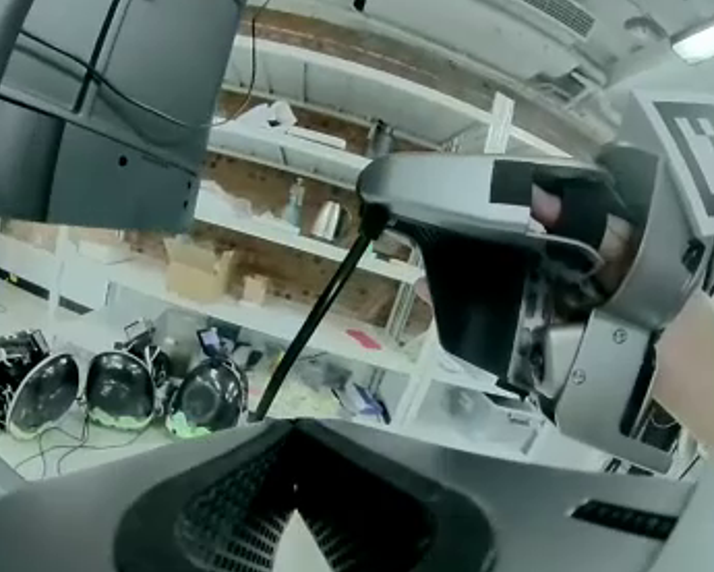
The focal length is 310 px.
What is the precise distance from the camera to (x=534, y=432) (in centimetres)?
189.7

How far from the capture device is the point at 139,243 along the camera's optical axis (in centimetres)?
187.2

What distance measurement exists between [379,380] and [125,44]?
226.8 cm

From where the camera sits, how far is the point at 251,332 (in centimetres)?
204.2

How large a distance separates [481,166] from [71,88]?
1.225 ft

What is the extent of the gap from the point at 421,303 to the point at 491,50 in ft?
5.95

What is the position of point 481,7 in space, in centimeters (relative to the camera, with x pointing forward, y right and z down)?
(144.8, 80.4, -157.1)

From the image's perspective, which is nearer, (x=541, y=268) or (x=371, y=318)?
(x=541, y=268)

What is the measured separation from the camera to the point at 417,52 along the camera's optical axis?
1998 mm

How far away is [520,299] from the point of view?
157mm

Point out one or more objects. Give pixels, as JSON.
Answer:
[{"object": "cable", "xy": [315, 316]}]

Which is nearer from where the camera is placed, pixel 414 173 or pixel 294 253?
pixel 414 173

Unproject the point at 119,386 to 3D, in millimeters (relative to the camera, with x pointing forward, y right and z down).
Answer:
(1003, -931, 425)

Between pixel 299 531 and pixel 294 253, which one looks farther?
pixel 294 253

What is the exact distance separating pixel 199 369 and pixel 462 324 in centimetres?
136.2

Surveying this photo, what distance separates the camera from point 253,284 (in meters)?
1.57

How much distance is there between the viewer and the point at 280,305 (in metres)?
1.84

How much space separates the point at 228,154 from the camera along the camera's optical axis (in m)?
1.85
